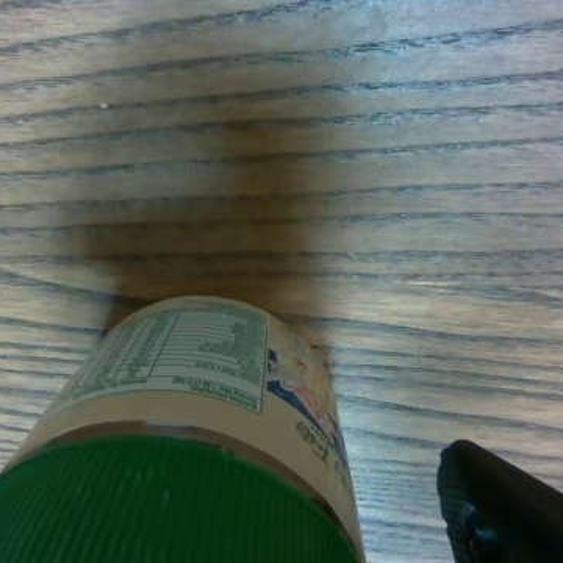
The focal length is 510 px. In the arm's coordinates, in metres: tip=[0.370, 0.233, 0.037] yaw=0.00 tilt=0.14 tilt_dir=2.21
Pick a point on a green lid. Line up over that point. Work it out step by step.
Green lid: pixel (116, 499)
Where the gripper would land: (231, 359)
Error right in the image: about -0.010 m
Error up in the image: about 0.017 m (measured in the arm's xy plane; from this camera angle, the point appears below the landing spot)
Image right, in the arm's axes = (cos(yaw), sin(yaw)) = (cos(0.00), sin(0.00)) = (1.000, 0.000)
Image up, in the arm's axes = (-sin(yaw), cos(yaw)) = (0.000, 1.000)
Move = error right * image right + error up * image up = -0.010 * (1.000, 0.000) + 0.017 * (0.000, 1.000) = (-0.010, 0.017) m
Goal = tip + move = (0.370, 0.233) + (-0.010, 0.017) = (0.360, 0.250) m
Distance to move = sqrt((-0.010)^2 + 0.017^2) = 0.01972 m
Lined up before the move (within 0.02 m)? 0.01972 < 0.02, so yes
